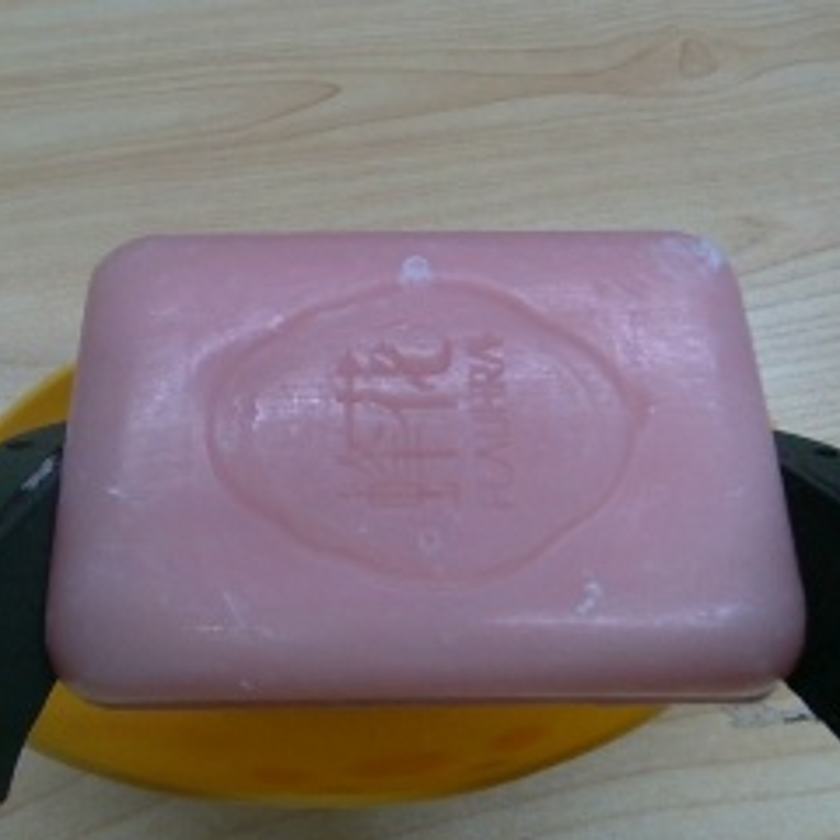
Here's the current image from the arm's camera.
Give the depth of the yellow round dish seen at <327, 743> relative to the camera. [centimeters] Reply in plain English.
The yellow round dish seen at <327, 743> appears at a camera distance of 10.1 cm.
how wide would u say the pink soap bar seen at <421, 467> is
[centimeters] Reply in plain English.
Side to side, the width of the pink soap bar seen at <421, 467> is about 4.9 cm.
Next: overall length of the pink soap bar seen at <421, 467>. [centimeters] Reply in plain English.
At its longest, the pink soap bar seen at <421, 467> measures roughly 7.4 cm.
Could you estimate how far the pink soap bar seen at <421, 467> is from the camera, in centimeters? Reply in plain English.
The pink soap bar seen at <421, 467> lies at roughly 7.6 cm from the camera.
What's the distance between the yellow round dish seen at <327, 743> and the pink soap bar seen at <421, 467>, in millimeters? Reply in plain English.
The actual distance between the yellow round dish seen at <327, 743> and the pink soap bar seen at <421, 467> is close to 47 mm.
